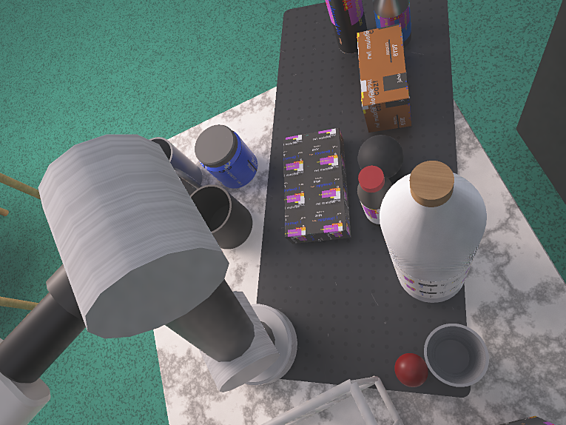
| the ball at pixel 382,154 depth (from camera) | 589 millimetres |
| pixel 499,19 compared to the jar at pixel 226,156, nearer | the jar at pixel 226,156 |
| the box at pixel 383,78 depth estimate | 611 millimetres |
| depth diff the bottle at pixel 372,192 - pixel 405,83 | -83 millimetres |
